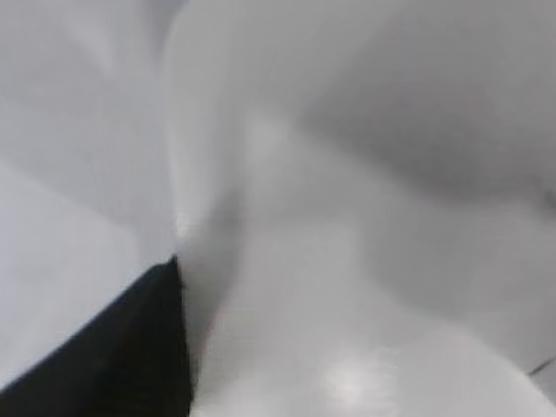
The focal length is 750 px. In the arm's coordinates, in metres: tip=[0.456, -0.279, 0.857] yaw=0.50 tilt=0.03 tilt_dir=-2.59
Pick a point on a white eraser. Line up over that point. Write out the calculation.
White eraser: at (385, 200)
Where the gripper would land: (381, 312)
Error right in the picture ≈ 0.001 m
Error up in the picture ≈ 0.023 m
Picture right, in the arm's axes = (cos(yaw), sin(yaw)) = (cos(0.50), sin(0.50)) = (0.878, 0.479)
Picture up, in the arm's axes = (-sin(yaw), cos(yaw)) = (-0.479, 0.878)
Move = error right × picture right + error up × picture up = 0.001 × (0.878, 0.479) + 0.023 × (-0.479, 0.878) = (-0.010, 0.021) m
New position = tip + move = (0.456, -0.279) + (-0.010, 0.021) = (0.446, -0.258) m
Length of the move = √((-0.010)² + 0.021²) = 0.023 m
Lined up before the move (within 0.02 m)? 0.023 ≥ 0.02, so no
